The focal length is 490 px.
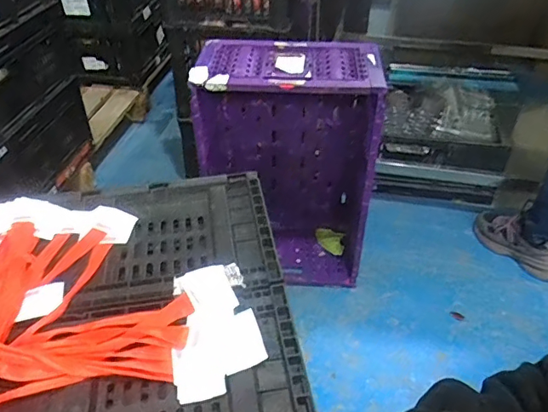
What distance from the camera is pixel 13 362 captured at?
0.425 metres

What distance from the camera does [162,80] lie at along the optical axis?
6.729 feet

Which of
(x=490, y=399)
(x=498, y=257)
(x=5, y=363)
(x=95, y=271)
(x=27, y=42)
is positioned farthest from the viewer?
(x=498, y=257)

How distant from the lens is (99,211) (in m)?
0.597

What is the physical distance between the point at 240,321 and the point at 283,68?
701 millimetres

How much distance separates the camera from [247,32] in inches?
48.97

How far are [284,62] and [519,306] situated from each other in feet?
2.866

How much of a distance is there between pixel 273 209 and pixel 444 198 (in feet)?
1.951

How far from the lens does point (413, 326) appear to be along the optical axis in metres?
1.230

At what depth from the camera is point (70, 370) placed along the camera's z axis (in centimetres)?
42.7

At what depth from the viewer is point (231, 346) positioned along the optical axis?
45.2 centimetres

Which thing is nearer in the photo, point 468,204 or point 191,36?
point 191,36

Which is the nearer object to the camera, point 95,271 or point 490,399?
point 490,399

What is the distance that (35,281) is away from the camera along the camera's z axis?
0.514m

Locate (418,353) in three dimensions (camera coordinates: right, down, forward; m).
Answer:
(0.343, 0.351, 1.178)

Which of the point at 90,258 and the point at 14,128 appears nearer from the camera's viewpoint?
the point at 90,258

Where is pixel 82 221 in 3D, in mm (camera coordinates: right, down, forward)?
(-228, 19, 587)

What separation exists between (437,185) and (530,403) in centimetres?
126.9

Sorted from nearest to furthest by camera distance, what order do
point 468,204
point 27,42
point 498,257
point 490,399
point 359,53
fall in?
point 490,399
point 359,53
point 27,42
point 498,257
point 468,204

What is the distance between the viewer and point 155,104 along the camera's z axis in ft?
6.747

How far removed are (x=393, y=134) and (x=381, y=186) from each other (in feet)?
0.566

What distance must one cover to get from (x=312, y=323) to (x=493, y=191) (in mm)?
757

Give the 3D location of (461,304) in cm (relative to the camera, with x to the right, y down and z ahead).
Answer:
(48.9, 25.6, 129.0)
